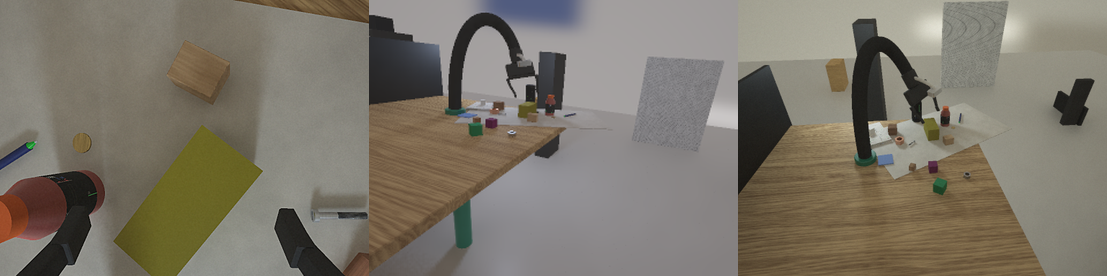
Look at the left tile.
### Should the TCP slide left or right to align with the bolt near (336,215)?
The side of the gripper that the bolt near (336,215) is on is the right.

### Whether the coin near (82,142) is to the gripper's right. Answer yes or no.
No.

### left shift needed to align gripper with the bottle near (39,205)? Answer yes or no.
Yes.

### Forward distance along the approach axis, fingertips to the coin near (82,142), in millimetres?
Along the gripper's pointing direction, the coin near (82,142) lies ahead of the fingertips by 124 millimetres.

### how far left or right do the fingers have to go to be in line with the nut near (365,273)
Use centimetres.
The side offset from the fingertips to the nut near (365,273) works out to 14.0 centimetres right.

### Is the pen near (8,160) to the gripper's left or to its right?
To center on the pen near (8,160), the arm must translate left.

